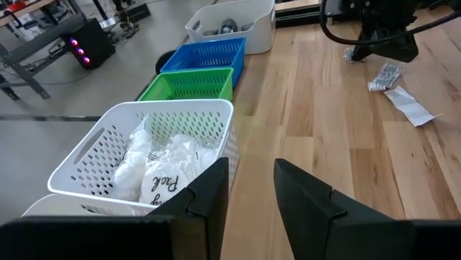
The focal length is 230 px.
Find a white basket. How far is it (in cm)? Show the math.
Pixel: (247, 11)
Edge pixels: (185, 27), (274, 27)
Apparent size = 274 - 185 = 89 px
Physical size ≈ 20.7 cm
Distance from the camera = focal length * physical size / apparent size = 230 * 20.7 / 89 = 53.5 cm
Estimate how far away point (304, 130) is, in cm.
33.5
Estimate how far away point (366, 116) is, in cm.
32.6
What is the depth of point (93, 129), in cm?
30.8
